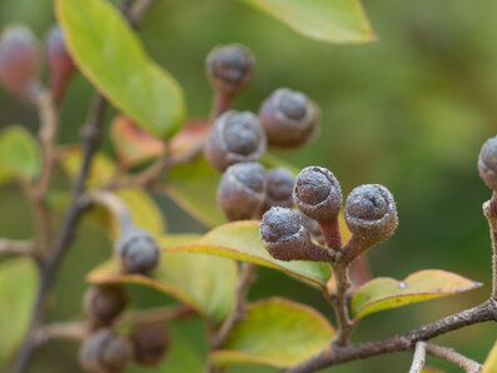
Question: Give your best guess for how wide the cluster of fruit capsules @ x=252, y=137 is. I need it in millimeters. Answer in JSON.
Answer: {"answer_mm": 18}

Question: From the camera, how far is the thin twig @ x=496, y=249 (millimeters)? Answer in JSON.
Answer: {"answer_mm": 169}

Question: How long is the cluster of fruit capsules @ x=252, y=137 please (millimeters)? Answer in JSON.
Answer: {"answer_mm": 28}

